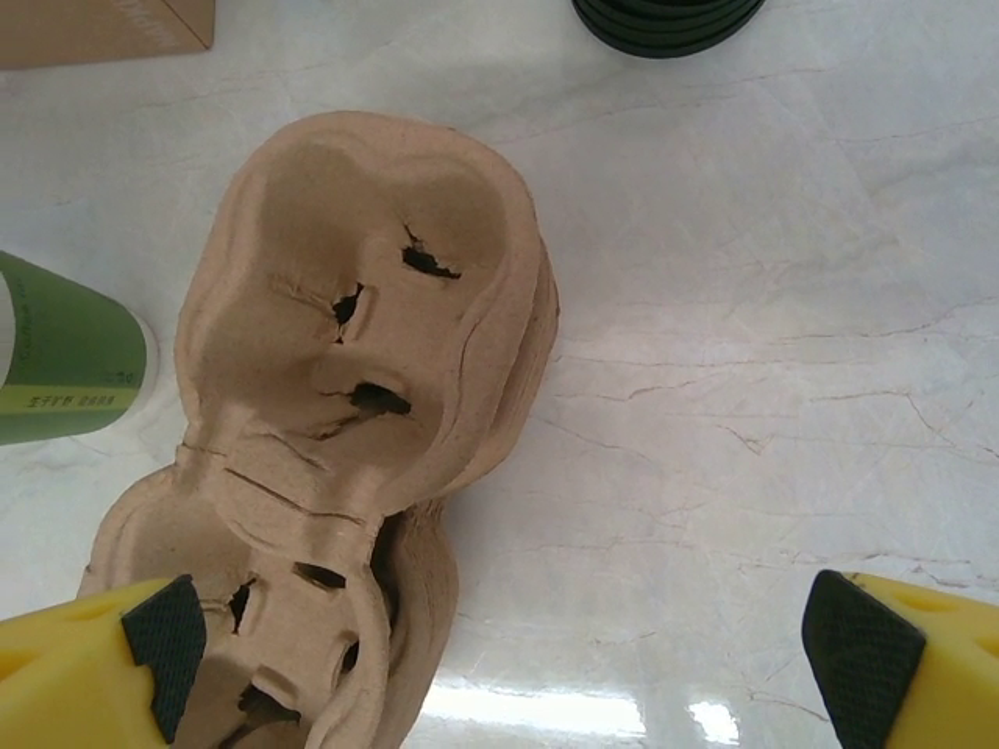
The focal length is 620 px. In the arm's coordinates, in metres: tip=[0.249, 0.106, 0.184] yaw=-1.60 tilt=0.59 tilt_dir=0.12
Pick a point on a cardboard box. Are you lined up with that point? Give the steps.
Cardboard box: at (42, 31)
Going straight down, the gripper lands at: (539, 507)
Error right in the image: about -0.229 m
Error up in the image: about 0.220 m
Image right, in the arm's axes = (cos(yaw), sin(yaw)) = (cos(-1.60), sin(-1.60)) = (-0.029, -1.000)
Image up, in the arm's axes = (-sin(yaw), cos(yaw)) = (1.000, -0.029)
Move = error right * image right + error up * image up = -0.229 * (-0.029, -1.000) + 0.220 * (1.000, -0.029) = (0.227, 0.223) m
Goal = tip + move = (0.249, 0.106) + (0.227, 0.223) = (0.476, 0.329) m
Length of the move = sqrt(0.227^2 + 0.223^2) = 0.318 m
Lined up (within 0.02 m)? 0.318 >= 0.02, so no
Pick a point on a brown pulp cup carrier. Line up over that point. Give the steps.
Brown pulp cup carrier: at (366, 334)
Going straight down, the gripper lands at: (539, 507)
Error right in the image: about -0.056 m
Error up in the image: about 0.063 m
Image right, in the arm's axes = (cos(yaw), sin(yaw)) = (cos(-1.60), sin(-1.60)) = (-0.029, -1.000)
Image up, in the arm's axes = (-sin(yaw), cos(yaw)) = (1.000, -0.029)
Move = error right * image right + error up * image up = -0.056 * (-0.029, -1.000) + 0.063 * (1.000, -0.029) = (0.065, 0.054) m
Goal = tip + move = (0.249, 0.106) + (0.065, 0.054) = (0.314, 0.160) m
Length of the move = sqrt(0.065^2 + 0.054^2) = 0.085 m
Lined up before the move (within 0.02 m)? 0.085 >= 0.02, so no
